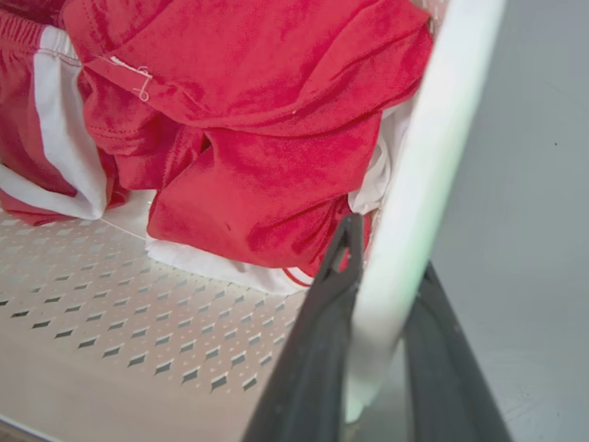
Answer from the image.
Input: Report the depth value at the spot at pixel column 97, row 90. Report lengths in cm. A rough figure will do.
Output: Relative to the camera, the spot at pixel column 97, row 90 sits at a depth of 22 centimetres.
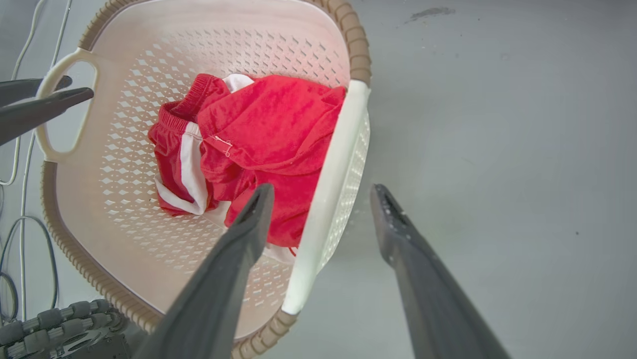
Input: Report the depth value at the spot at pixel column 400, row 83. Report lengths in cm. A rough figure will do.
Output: Relative to the camera, the spot at pixel column 400, row 83 sits at a depth of 27 centimetres.
